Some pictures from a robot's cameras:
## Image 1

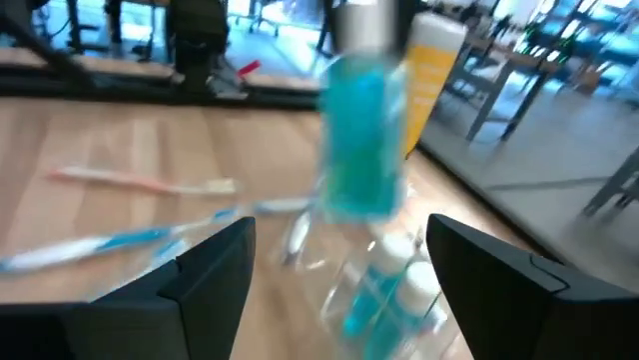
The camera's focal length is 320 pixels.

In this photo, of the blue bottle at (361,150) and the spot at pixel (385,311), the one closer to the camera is the blue bottle at (361,150).
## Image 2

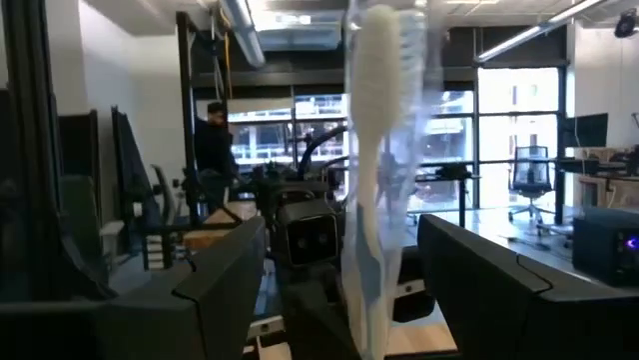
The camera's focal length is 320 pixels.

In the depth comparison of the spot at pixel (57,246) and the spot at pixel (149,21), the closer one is the spot at pixel (57,246).
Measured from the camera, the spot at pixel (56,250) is 41.5 cm away.
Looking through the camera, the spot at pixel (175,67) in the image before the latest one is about 48.2 cm away.
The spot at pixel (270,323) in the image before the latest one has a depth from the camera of 25.4 cm.
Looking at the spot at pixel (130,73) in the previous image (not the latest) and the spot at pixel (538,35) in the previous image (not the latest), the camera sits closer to the spot at pixel (130,73) in the previous image (not the latest).
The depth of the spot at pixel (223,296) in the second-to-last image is 7.7 cm.
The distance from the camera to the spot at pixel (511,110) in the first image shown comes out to 338.0 cm.
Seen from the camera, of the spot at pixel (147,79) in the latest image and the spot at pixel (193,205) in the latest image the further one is the spot at pixel (147,79) in the latest image.
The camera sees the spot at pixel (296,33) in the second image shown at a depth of 388.8 cm.
